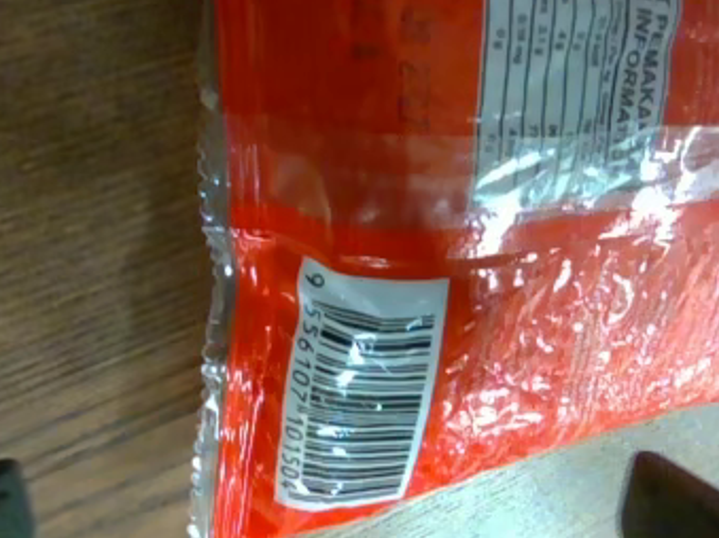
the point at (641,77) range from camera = 97 mm.
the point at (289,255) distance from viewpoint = 91 mm.
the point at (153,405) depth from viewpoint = 118 mm.
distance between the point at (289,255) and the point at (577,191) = 43 mm.
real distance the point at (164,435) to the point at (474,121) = 77 mm.
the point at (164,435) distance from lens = 121 mm.
